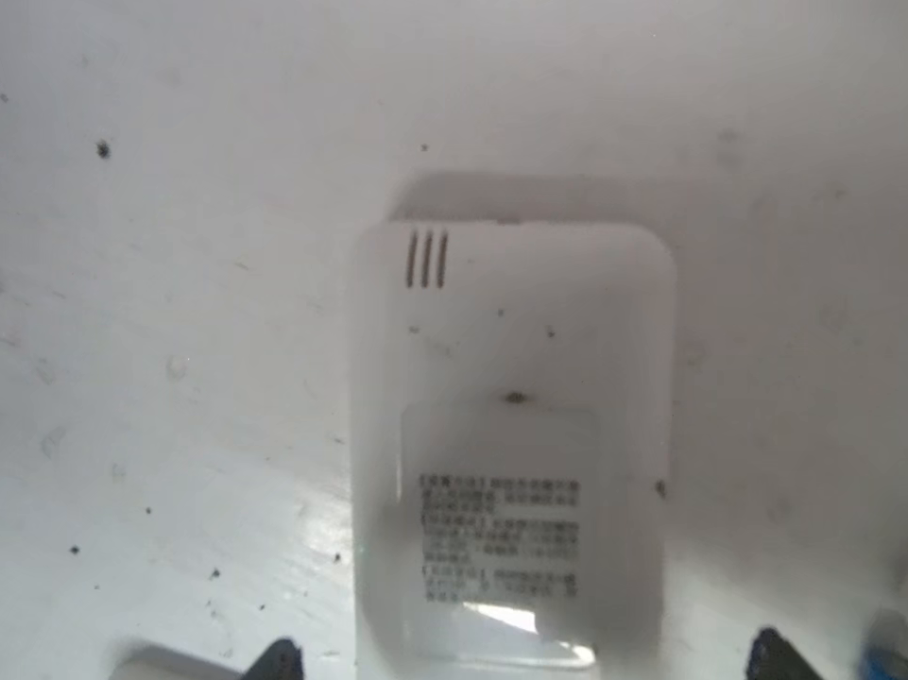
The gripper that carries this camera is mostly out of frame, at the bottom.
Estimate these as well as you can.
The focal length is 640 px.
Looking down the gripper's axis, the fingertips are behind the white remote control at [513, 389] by 23 mm.
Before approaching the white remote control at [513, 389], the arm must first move 2 mm to the left and 32 mm up.
